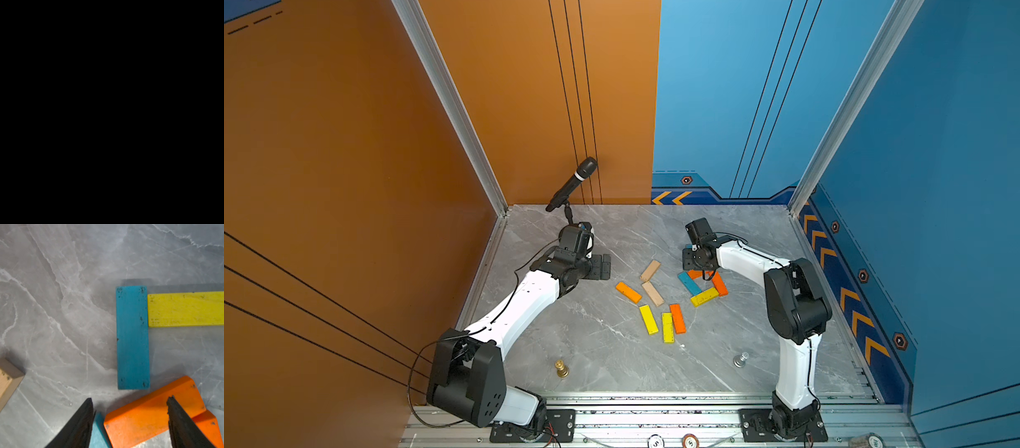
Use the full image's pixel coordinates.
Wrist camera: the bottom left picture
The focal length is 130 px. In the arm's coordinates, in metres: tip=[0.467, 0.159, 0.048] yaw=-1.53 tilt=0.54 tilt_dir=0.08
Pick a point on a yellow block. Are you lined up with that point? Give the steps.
Yellow block: pixel (196, 308)
Going straight down, the gripper lands at: (132, 389)
Gap right in the image ≈ 0.059 m
Gap up in the image ≈ 0.075 m
Image right, in the arm's axes = (cos(yaw), sin(yaw)) = (cos(-1.53), sin(-1.53)) = (0.041, -0.999)
Image up, in the arm's axes = (-sin(yaw), cos(yaw)) = (0.999, 0.041)
Move = gap right × image right + gap up × image up = 0.059 × (0.041, -0.999) + 0.075 × (0.999, 0.041) = (0.077, -0.056) m
Target = tip + move = (0.467, 0.159) + (0.077, -0.056) = (0.544, 0.103) m
Length of the move = √(0.077² + (-0.056)²) = 0.095 m
Lined up (within 0.02 m)? 0.095 ≥ 0.02, so no
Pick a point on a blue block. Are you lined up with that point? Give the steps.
Blue block: pixel (133, 338)
Going straight down, the gripper lands at: (132, 389)
Gap right in the image ≈ 0.001 m
Gap up in the image ≈ 0.048 m
Image right, in the arm's axes = (cos(yaw), sin(yaw)) = (cos(-1.53), sin(-1.53)) = (0.041, -0.999)
Image up, in the arm's axes = (-sin(yaw), cos(yaw)) = (0.999, 0.041)
Move = gap right × image right + gap up × image up = 0.001 × (0.041, -0.999) + 0.048 × (0.999, 0.041) = (0.048, 0.001) m
Target = tip + move = (0.467, 0.159) + (0.048, 0.001) = (0.515, 0.160) m
Length of the move = √(0.048² + 0.001²) = 0.048 m
Lined up (within 0.02 m)? 0.048 ≥ 0.02, so no
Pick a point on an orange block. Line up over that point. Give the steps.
Orange block: pixel (149, 415)
Going straight down, the gripper lands at: (132, 389)
Gap right in the image ≈ 0.015 m
Gap up in the image ≈ -0.018 m
Image right, in the arm's axes = (cos(yaw), sin(yaw)) = (cos(-1.53), sin(-1.53)) = (0.041, -0.999)
Image up, in the arm's axes = (-sin(yaw), cos(yaw)) = (0.999, 0.041)
Move = gap right × image right + gap up × image up = 0.015 × (0.041, -0.999) + (-0.018) × (0.999, 0.041) = (-0.017, -0.016) m
Target = tip + move = (0.467, 0.159) + (-0.017, -0.016) = (0.450, 0.143) m
Length of the move = √((-0.017)² + (-0.016)²) = 0.023 m
Already lined up (within 0.02 m)? 0.023 ≥ 0.02, so no
